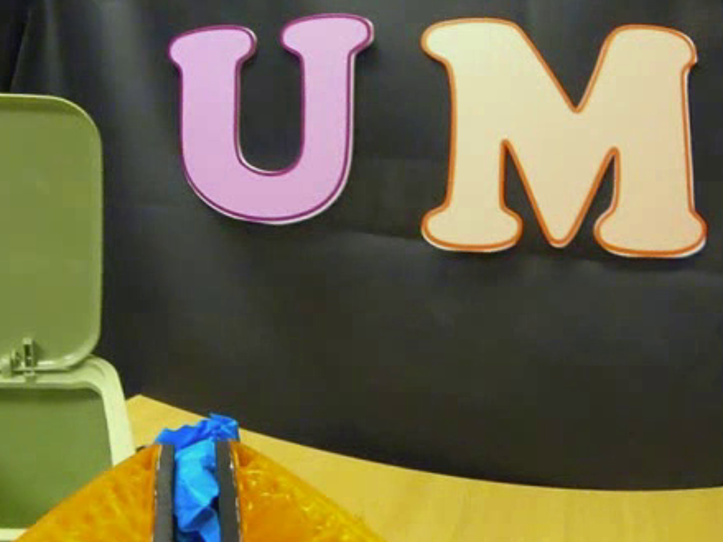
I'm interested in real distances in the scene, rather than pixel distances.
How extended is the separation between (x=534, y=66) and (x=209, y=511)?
1.904 feet

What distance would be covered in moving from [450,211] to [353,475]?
34.5 cm

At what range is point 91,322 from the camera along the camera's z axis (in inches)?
10.69

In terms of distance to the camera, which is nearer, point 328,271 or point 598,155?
point 598,155

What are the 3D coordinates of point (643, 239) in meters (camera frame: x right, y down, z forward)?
(0.311, -0.032, 0.531)

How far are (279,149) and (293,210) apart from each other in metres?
0.09

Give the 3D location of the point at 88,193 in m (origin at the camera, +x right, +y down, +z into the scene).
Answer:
(-0.140, -0.046, 0.253)

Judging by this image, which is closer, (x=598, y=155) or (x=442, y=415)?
(x=598, y=155)

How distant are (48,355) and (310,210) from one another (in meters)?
0.41

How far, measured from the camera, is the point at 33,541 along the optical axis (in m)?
0.08

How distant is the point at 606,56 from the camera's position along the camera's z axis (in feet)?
1.72

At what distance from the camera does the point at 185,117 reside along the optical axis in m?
0.65

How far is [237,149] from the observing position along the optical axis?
2.103 ft

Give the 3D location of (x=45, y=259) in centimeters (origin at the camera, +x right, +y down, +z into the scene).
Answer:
(-16.4, -0.6, 25.1)

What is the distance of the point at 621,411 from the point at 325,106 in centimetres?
52.5

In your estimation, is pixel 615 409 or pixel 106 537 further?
pixel 615 409

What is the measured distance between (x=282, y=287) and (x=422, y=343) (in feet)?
0.61

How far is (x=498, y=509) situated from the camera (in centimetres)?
53.3

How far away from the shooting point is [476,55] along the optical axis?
559 millimetres

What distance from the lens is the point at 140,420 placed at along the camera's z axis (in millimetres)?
656

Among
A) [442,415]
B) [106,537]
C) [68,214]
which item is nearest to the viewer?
[106,537]

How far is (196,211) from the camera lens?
0.67 m

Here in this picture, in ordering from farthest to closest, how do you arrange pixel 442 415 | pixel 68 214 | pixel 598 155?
pixel 442 415
pixel 598 155
pixel 68 214
